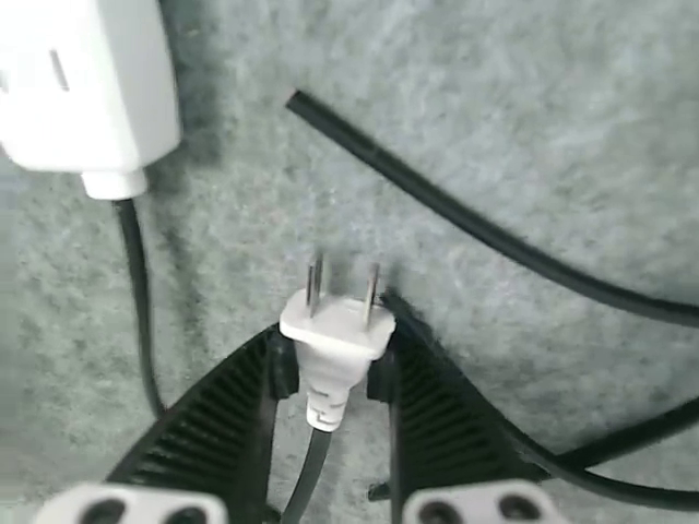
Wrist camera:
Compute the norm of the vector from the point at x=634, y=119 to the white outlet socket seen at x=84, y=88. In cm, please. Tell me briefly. Straight line: 9.0 cm.
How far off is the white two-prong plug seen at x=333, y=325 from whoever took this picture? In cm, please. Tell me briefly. About 10.7 cm.
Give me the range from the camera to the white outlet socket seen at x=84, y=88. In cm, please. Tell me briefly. Around 8.0 cm.
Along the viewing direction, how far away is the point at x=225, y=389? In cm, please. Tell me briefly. Looks like 9.7 cm.
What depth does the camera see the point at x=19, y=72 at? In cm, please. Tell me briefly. 8.0 cm or so.
